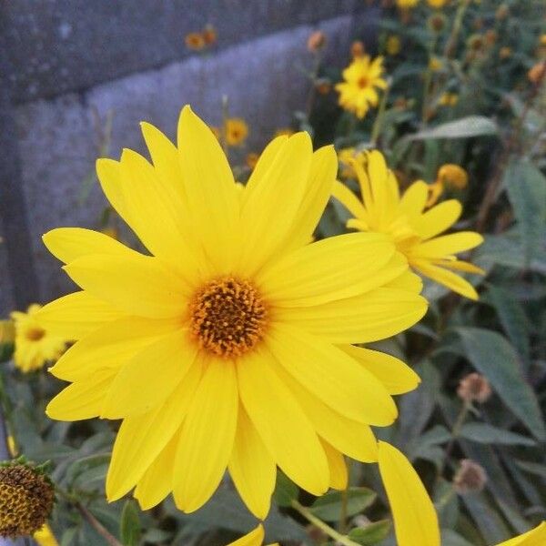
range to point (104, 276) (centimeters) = 21
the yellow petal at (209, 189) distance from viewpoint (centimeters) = 22
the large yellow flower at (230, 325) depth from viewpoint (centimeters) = 23
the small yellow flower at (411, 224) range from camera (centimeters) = 28
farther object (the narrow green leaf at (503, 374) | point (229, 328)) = narrow green leaf at (503, 374)
